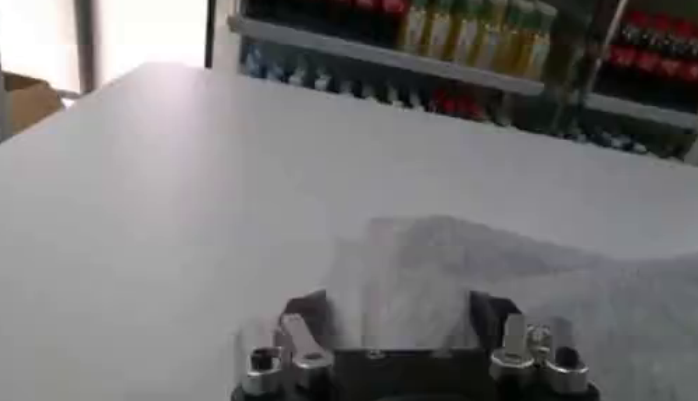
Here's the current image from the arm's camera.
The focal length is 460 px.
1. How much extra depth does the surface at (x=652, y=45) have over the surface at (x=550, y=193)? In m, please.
Around 0.85 meters, I think.
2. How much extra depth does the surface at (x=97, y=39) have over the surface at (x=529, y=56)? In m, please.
Around 0.58 meters, I think.
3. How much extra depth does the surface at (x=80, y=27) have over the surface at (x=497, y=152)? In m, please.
Around 1.32 meters, I think.
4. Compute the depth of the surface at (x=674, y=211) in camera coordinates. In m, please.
0.44 meters.
